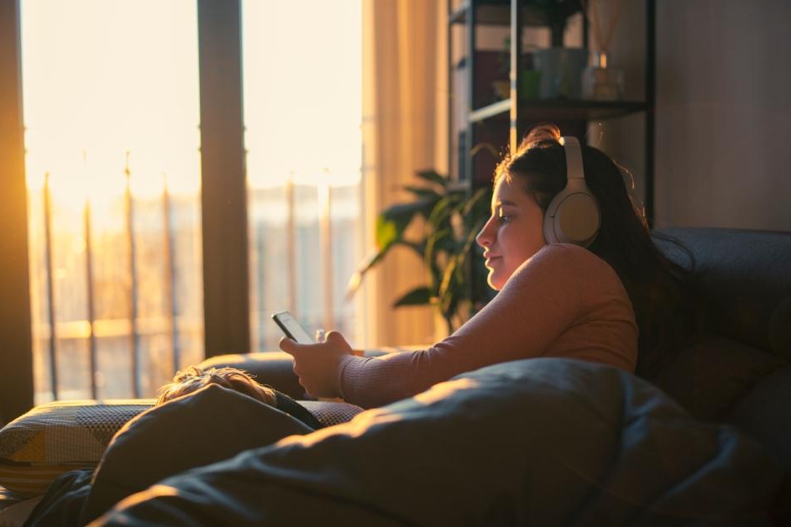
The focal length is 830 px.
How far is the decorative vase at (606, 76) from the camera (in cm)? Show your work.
Edge pixels: (603, 52), (603, 101)
Real size ≈ 12.2 cm
Apparent size = 101 − 52 = 49 px
Distance from the camera = focal length × real size / apparent size = 830 × 12.2 / 49 = 206.7 cm
